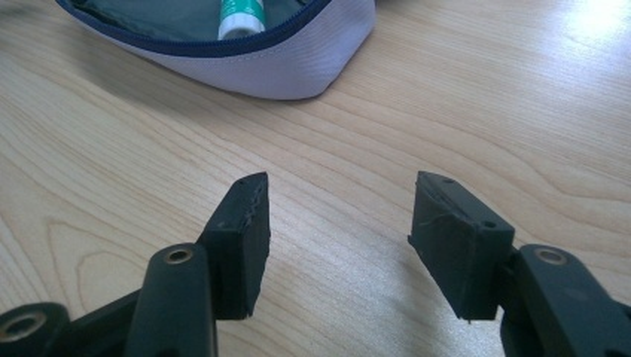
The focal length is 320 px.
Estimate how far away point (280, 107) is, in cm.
16.9
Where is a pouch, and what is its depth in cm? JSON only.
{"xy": [282, 63], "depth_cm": 14.7}
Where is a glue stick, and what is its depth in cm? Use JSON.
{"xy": [241, 18], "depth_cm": 16.9}
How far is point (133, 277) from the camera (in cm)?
12.2
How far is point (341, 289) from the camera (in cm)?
11.2
